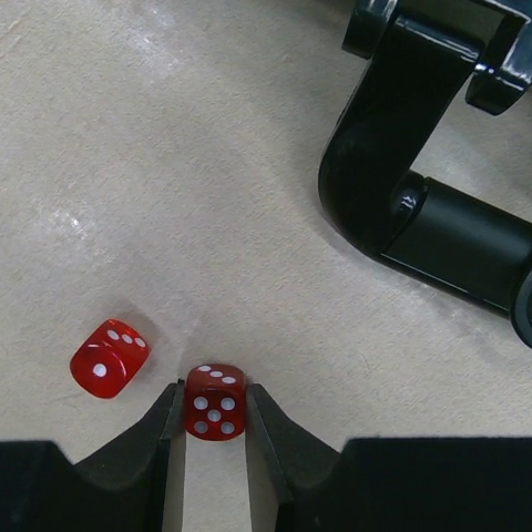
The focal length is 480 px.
the red die @ (109, 359) est. width	0.9 inches
